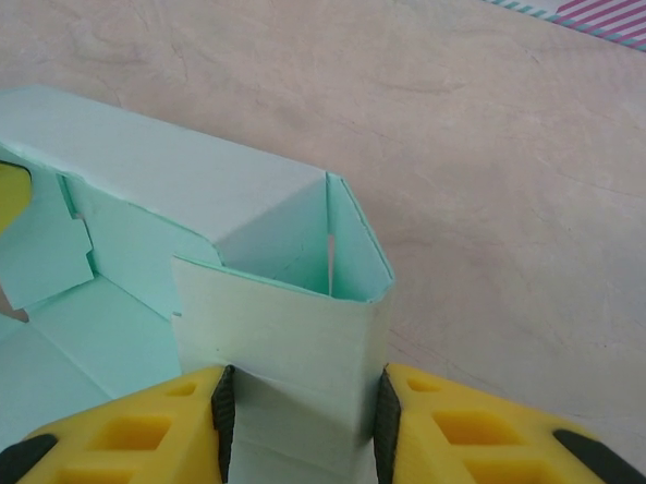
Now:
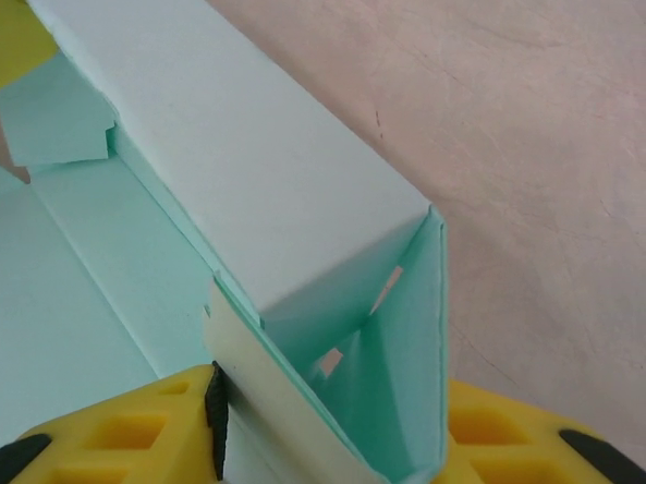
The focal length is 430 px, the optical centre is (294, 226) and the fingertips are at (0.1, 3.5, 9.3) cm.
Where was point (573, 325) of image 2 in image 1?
[538, 324]
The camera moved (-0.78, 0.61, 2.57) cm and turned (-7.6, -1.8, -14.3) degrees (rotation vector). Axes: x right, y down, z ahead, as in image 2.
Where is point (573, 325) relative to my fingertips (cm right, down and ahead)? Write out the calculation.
Match in image 1: (538, 324)
Lens distortion: small
Corrected for the turn = (538, 324) rotated by (7.6, 1.8, 14.3) degrees = (524, 325)
Shift in x = 524 - 573 = -49 px
Pixels from centre = 524 - 294 = 230 px
Depth = (focal length * move right - pixels from centre * move ahead) / shift = (430 * (-0.78) - 230 * 2.57) / (-49) = (-335.4 - 591.1) / (-49) = -926.5 / (-49) = 18.9 cm
Right of the camera = (x - centre x) * depth / focal length = (573 - 294) * 18.9 / 430 = 12.3 cm
Down from the camera = (y - centre y) * depth / focal length = (325 - 226) * 18.9 / 430 = 4.4 cm
From the fingertips = (right, down, depth) - fingertips = (12.3, 4.4, 18.9) - (0.1, 3.5, 9.3) = (12.2, 0.9, 9.6) cm
Between the fingers? no
